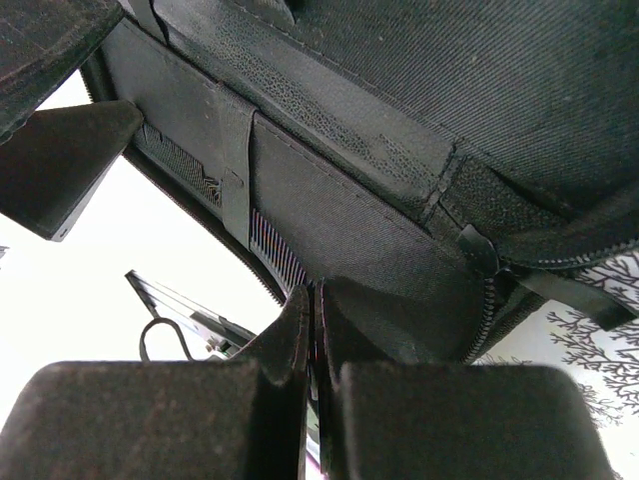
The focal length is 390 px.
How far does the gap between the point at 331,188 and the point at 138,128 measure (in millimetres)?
133

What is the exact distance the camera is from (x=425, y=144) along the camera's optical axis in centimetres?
8.9

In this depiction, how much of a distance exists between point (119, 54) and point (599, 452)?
21.0 centimetres

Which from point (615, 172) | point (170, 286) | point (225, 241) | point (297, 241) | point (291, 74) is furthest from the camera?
point (170, 286)

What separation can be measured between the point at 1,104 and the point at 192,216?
109 millimetres

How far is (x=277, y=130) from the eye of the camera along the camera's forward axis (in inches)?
4.98

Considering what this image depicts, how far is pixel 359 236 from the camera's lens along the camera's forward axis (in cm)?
12.6

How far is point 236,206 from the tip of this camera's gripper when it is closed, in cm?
5.5

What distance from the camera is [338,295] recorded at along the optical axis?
0.504 feet

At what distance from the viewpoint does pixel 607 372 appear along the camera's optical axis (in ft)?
0.321

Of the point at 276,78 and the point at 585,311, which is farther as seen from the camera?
the point at 276,78

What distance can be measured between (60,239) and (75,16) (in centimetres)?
12.8

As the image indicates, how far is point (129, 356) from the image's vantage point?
58.9cm

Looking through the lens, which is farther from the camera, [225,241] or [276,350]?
[225,241]

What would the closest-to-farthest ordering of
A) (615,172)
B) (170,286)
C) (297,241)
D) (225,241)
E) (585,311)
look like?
1. (615,172)
2. (585,311)
3. (297,241)
4. (225,241)
5. (170,286)

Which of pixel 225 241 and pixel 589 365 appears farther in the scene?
pixel 225 241

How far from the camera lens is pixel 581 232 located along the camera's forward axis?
70mm

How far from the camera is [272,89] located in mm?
116

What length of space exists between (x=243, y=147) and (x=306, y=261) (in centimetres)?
5.0

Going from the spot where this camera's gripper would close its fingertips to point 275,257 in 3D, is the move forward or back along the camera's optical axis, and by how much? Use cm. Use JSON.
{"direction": "forward", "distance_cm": 2.0}

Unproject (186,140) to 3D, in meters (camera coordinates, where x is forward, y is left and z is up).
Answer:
(0.177, 0.061, 0.047)

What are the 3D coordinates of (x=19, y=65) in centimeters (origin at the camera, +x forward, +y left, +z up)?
(9.9, 7.7, 4.6)

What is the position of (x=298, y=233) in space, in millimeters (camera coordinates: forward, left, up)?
(152, 8, 4)

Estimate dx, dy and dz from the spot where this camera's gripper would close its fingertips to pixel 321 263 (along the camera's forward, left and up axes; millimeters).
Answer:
(2, -2, 12)

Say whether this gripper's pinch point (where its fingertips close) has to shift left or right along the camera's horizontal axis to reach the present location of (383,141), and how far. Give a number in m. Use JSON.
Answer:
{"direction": "right", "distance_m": 0.017}

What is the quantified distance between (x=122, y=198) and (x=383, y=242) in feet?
0.995

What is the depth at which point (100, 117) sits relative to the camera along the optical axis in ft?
0.633
